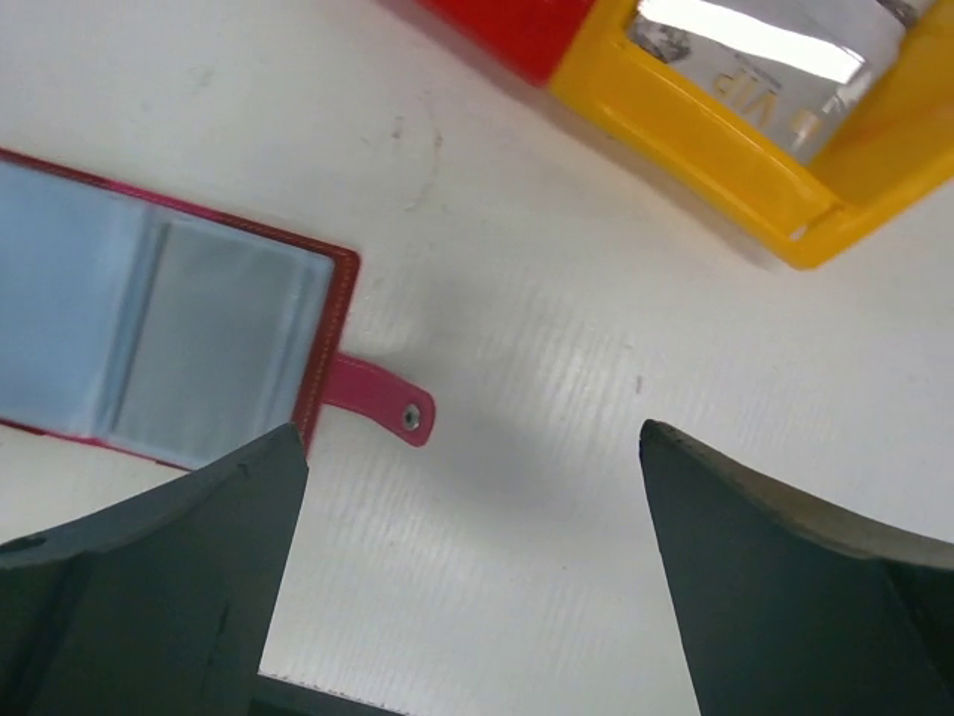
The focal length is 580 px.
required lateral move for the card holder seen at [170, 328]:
left
